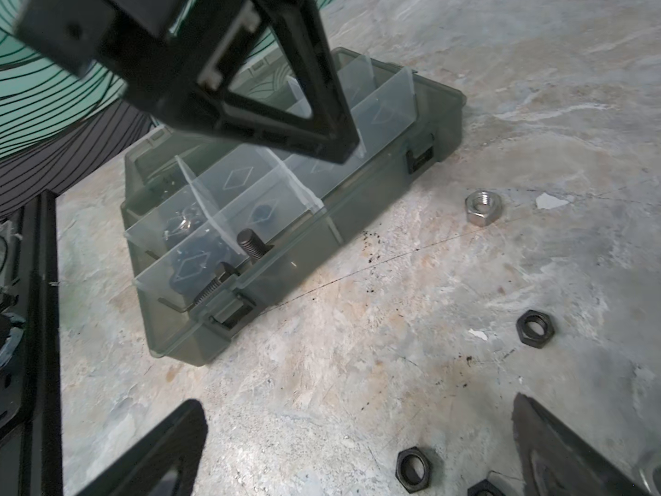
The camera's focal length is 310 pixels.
Input: Which is nearer to the camera, would you say: the screws at <249, 246> or the point at <516, 274>? Return JSON.
Output: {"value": "point at <516, 274>"}
Input: Does the camera see the point at <580, 56> from a shorter distance than the point at <225, 457>? Return JSON.
Output: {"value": false}
Input: How far is the point at <518, 234> from where the picture was taken, in m? Return JSON.
Output: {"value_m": 0.216}
Input: quick q: the point at <353, 309> farther from cam than the point at <443, 448>? Return JSON.
Output: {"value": true}
Input: The point at <339, 120> closer than 0.088 m to the lens? Return JSON.
Output: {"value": false}
Input: What is the distance between the point at <353, 309> and the screws at <249, 246>, measured point to point, in m? Return JSON.
Output: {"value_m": 0.096}
Input: how far between the point at <443, 448> and the point at <518, 234>
Report lengths in m. Return JSON.
Output: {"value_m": 0.143}
